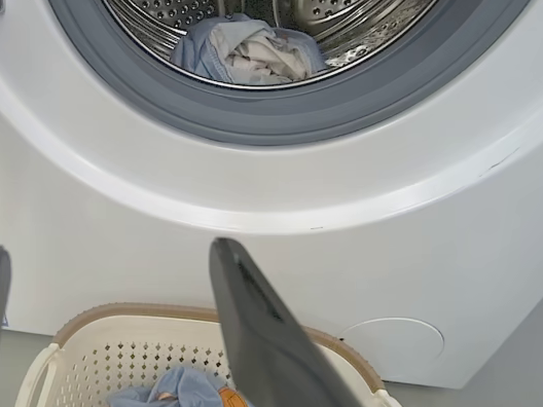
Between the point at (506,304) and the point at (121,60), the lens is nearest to the point at (121,60).
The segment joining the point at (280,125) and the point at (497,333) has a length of thirty-two centimetres.
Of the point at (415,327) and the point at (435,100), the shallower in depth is the point at (435,100).
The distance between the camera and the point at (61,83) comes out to thirty-six centimetres.
